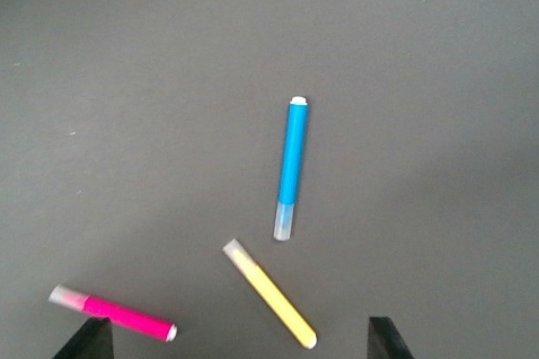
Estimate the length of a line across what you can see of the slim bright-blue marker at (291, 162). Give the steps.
True size ~ 13.6 cm
Edge pixels: (282, 241), (299, 97)
Size in pixels = sqrt((299 - 282)**2 + (241 - 97)**2) = 145 px
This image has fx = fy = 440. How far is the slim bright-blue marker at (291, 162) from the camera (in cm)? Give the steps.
Depth = focal length * true size / size in pixels = 440 * 13.6 / 145 = 41.3 cm
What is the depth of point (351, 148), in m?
0.402
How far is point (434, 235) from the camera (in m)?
0.411
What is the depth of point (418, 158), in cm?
39.9
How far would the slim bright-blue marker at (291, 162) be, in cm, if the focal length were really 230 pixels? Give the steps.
Depth = focal length * true size / size in pixels = 230 * 13.6 / 145 = 21.6 cm
